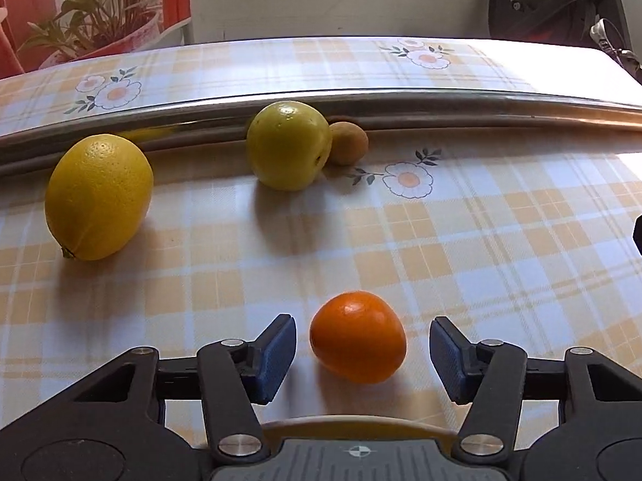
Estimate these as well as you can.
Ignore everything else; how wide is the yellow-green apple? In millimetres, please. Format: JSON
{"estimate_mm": 44}
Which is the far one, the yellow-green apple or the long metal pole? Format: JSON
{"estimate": "long metal pole"}
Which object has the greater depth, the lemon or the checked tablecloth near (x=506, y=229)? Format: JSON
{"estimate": "checked tablecloth"}
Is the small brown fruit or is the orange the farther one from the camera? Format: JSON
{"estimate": "small brown fruit"}
